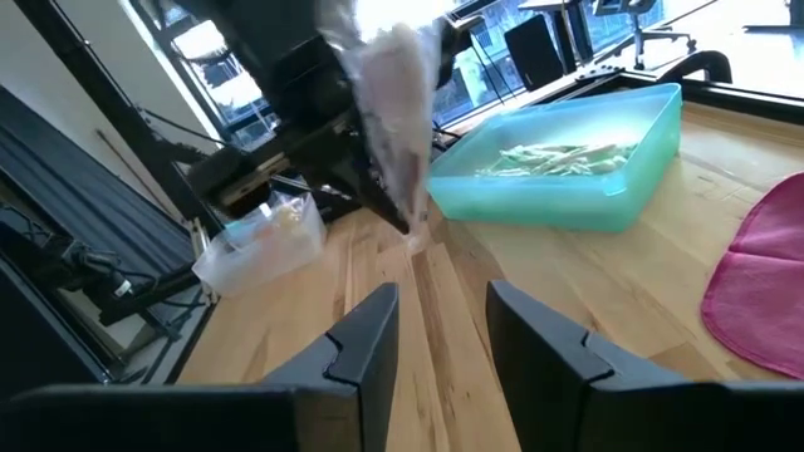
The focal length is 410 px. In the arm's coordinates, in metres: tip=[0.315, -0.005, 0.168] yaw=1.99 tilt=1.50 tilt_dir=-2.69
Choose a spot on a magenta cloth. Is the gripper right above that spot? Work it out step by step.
Magenta cloth: pixel (751, 308)
Where the gripper would land: below the image
Offset right in the image ≈ 0.149 m
Offset up in the image ≈ 0.122 m
Image right, in the arm's axes = (cos(yaw), sin(yaw)) = (cos(1.99), sin(1.99)) = (-0.407, 0.913)
Image up, in the arm's axes = (-sin(yaw), cos(yaw)) = (-0.913, -0.407)
Move = offset right × image right + offset up × image up = 0.149 × (-0.407, 0.913) + 0.122 × (-0.913, -0.407) = (-0.172, 0.086) m
New position = tip + move = (0.315, -0.005) + (-0.172, 0.086) = (0.143, 0.081) m
Distance to move = √((-0.172)² + 0.086²) = 0.192 m
Lined up (within 0.02 m)? 0.192 ≥ 0.02, so no
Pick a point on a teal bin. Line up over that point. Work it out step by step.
Teal bin: pixel (596, 202)
Where the gripper would land: below the image
Offset right in the image ≈ 0.109 m
Offset up in the image ≈ 0.248 m
Image right, in the arm's axes = (cos(yaw), sin(yaw)) = (cos(1.99), sin(1.99)) = (-0.407, 0.913)
Image up, in the arm's axes = (-sin(yaw), cos(yaw)) = (-0.913, -0.407)
Move = offset right × image right + offset up × image up = 0.109 × (-0.407, 0.913) + 0.248 × (-0.913, -0.407) = (-0.271, -0.001) m
New position = tip + move = (0.315, -0.005) + (-0.271, -0.001) = (0.044, -0.006) m
Distance to move = √((-0.271)² + (-0.001)²) = 0.271 m
Lined up to begin with (within 0.02 m)? 0.271 ≥ 0.02, so no
